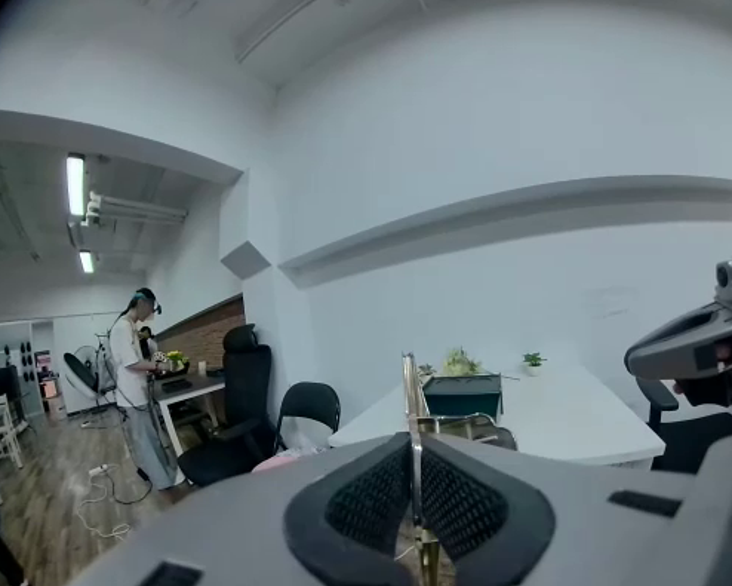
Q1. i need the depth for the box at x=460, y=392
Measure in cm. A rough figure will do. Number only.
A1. 56

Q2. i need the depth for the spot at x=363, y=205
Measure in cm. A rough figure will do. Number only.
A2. 104

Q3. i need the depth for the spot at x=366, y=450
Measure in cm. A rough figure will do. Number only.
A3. 9

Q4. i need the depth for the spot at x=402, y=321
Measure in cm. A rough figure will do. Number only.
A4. 108

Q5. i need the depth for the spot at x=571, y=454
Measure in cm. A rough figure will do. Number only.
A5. 24

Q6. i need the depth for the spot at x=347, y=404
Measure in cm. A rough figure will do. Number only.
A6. 126

